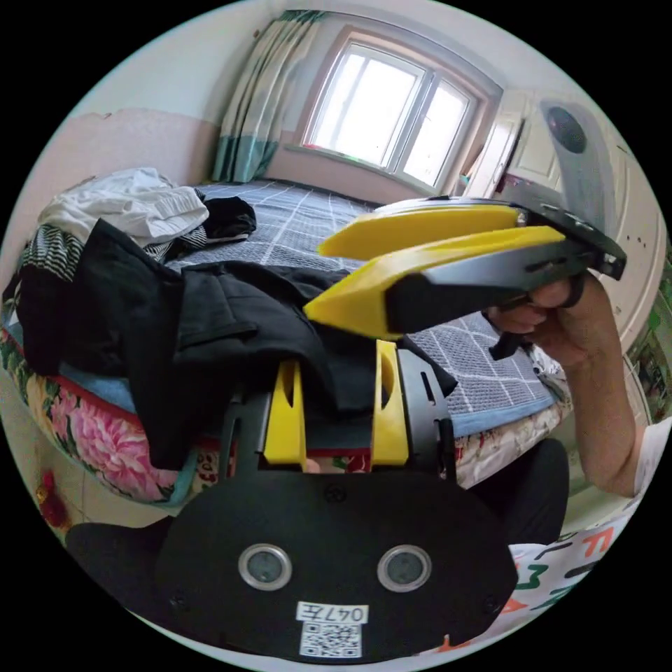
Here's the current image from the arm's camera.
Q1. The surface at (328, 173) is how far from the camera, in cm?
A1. 149.5 cm

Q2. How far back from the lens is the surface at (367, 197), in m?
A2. 1.679 m

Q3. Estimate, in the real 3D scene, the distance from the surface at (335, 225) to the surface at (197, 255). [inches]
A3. 24.7 in

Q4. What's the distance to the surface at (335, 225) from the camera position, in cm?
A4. 78.4 cm

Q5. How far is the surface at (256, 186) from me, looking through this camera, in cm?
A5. 119.6 cm

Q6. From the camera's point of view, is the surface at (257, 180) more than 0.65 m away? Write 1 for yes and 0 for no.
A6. 1

